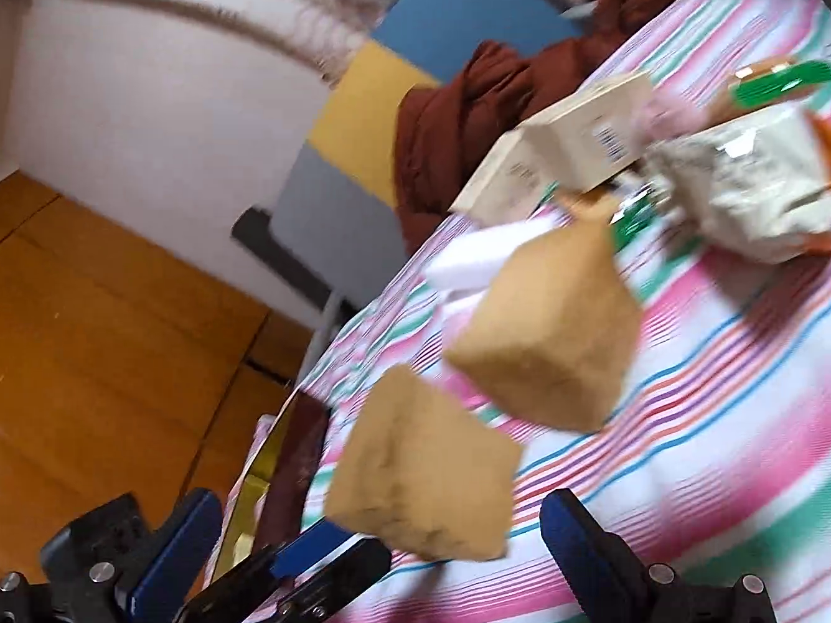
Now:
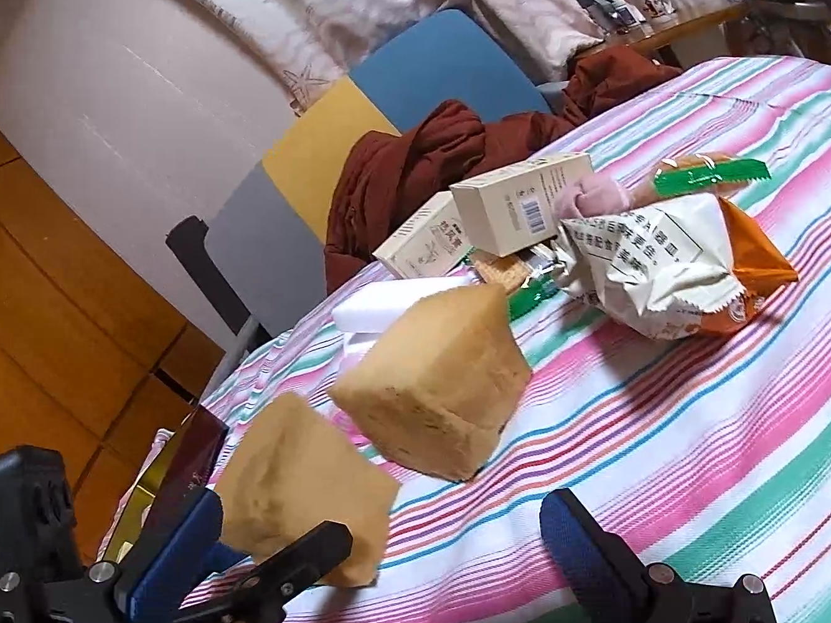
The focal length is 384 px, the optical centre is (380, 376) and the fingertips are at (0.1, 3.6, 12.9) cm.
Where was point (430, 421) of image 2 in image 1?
[557, 376]
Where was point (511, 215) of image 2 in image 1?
[586, 147]
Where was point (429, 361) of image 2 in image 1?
[547, 312]
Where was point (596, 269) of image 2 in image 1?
[694, 195]
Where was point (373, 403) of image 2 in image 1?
[492, 367]
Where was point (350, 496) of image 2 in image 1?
[473, 466]
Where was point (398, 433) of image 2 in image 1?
[523, 392]
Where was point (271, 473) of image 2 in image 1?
[390, 455]
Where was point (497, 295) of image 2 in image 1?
[601, 233]
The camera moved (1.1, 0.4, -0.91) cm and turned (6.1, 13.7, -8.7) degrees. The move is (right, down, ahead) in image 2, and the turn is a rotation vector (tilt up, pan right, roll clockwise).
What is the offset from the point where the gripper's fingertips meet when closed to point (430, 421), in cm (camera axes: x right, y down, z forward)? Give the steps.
Match in image 1: (557, 376)
Lens distortion: too large to triangulate
Depth ≈ 15.3 cm
Right of the camera = (x − centre x) × depth / focal length = (430 − 380) × 15.3 / 384 = 2.0 cm
Down from the camera = (y − centre y) × depth / focal length = (421 − 376) × 15.3 / 384 = 1.8 cm
From the fingertips = (right, down, depth) − fingertips = (2.0, 1.8, 15.3) − (0.1, 3.6, 12.9) = (1.9, -1.8, 2.4) cm
Would closing now pinch that exact spot? no
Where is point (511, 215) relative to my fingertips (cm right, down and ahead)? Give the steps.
Match in image 1: (586, 147)
Lens distortion: too large to triangulate
Depth ≈ 22.0 cm
Right of the camera ≈ 8.4 cm
Down from the camera ≈ -10.3 cm
From the fingertips = (right, down, depth) − fingertips = (8.4, -10.3, 22.0) − (0.1, 3.6, 12.9) = (8.3, -13.9, 9.1) cm
Would closing now pinch that exact spot? no
